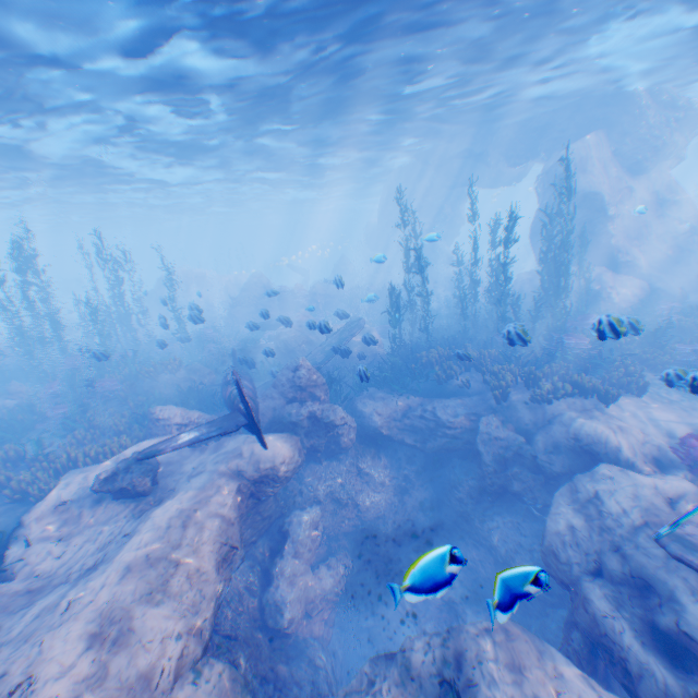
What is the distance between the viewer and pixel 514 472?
1075 centimetres

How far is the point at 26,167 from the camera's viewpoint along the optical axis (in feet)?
69.8

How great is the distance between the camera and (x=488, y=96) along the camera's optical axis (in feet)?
60.6

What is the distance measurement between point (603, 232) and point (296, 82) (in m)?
17.3

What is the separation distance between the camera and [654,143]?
1992 cm

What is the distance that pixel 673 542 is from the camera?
5.72 metres

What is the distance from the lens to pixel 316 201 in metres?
52.0

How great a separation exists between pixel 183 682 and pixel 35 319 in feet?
65.3

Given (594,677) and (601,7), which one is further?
(601,7)

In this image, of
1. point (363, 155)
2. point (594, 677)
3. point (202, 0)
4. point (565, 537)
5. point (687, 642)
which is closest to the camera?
point (687, 642)

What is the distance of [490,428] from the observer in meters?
11.5

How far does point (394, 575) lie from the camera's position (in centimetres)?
1327

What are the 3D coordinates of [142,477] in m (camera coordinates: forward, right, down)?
(8.69, -5.14, 3.19)

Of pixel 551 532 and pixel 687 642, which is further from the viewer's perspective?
pixel 551 532

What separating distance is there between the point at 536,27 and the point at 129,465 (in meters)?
19.3

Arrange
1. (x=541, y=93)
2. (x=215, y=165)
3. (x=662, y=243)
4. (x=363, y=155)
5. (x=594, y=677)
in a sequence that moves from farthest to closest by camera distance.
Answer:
(x=363, y=155) → (x=215, y=165) → (x=662, y=243) → (x=541, y=93) → (x=594, y=677)

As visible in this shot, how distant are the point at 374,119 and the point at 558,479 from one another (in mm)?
20073

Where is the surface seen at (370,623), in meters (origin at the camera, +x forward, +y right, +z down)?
(13.59, 0.83, 10.68)

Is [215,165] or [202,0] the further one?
[215,165]

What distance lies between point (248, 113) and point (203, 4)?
800cm

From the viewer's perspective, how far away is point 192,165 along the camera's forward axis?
25.0 m

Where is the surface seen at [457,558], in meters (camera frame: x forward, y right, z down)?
(3.06, 0.95, 1.84)

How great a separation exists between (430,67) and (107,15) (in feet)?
37.5
